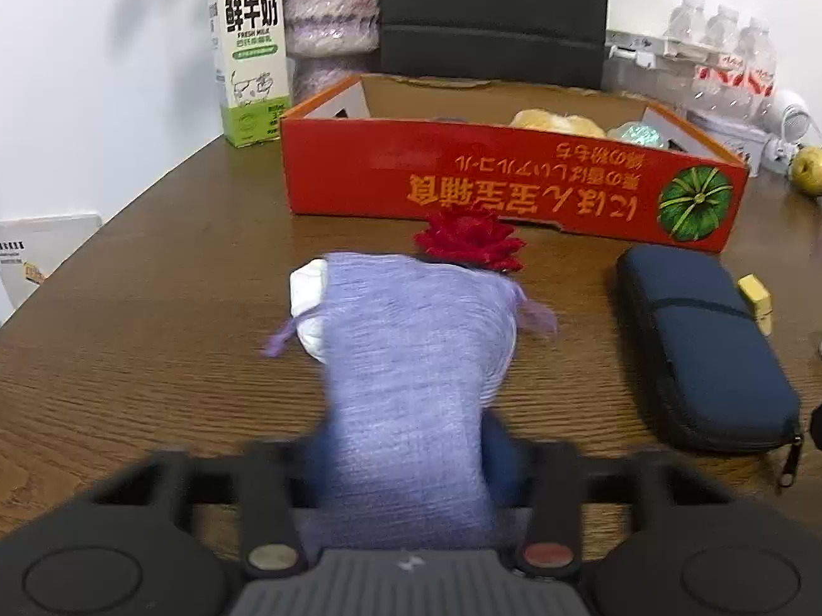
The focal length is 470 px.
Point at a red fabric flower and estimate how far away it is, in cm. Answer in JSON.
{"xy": [459, 236], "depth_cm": 23.9}
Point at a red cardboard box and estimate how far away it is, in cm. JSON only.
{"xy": [375, 145], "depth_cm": 28.0}
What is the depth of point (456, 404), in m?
0.133
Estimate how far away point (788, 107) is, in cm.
46.6
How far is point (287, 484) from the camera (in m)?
0.081
